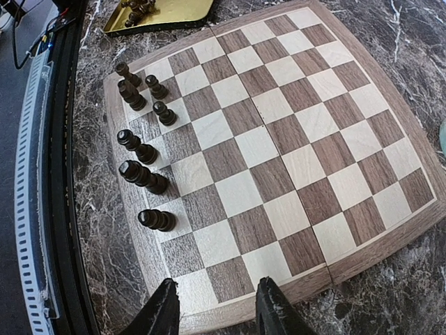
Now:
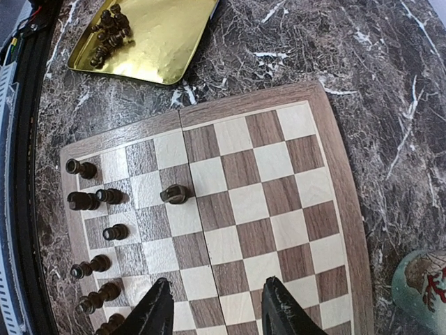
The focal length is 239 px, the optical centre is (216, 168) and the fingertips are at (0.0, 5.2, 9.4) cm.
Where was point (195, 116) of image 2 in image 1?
[224, 28]
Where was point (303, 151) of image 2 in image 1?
[316, 33]
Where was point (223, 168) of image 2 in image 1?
[256, 52]
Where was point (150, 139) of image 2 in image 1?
[190, 47]
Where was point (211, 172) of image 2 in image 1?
[247, 56]
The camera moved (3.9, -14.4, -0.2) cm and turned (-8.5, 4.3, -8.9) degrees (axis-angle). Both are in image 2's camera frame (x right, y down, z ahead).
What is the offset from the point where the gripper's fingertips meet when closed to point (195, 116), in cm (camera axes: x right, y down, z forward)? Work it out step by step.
In image 1: (224, 28)
Lens distortion: too large to triangulate
Depth by eye ≈ 21.8 cm
Right of the camera = (x - centre x) * depth / focal length = (195 - 216) * 21.8 / 239 = -1.9 cm
Down from the camera = (y - centre y) * depth / focal length = (116 - 168) * 21.8 / 239 = -4.7 cm
From the fingertips = (right, down, depth) - fingertips = (-1.9, -4.7, 21.8) - (0.0, 5.2, 9.4) = (-1.9, -9.9, 12.4) cm
Between the fingers? no
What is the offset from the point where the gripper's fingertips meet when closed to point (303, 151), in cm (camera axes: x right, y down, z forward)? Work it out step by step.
In image 1: (316, 33)
Lens distortion: too large to triangulate
Depth by eye ≈ 20.3 cm
Right of the camera ≈ 7.7 cm
Down from the camera ≈ -1.5 cm
From the fingertips = (right, down, depth) - fingertips = (7.7, -1.5, 20.3) - (0.0, 5.2, 9.4) = (7.7, -6.7, 10.9) cm
Between the fingers? no
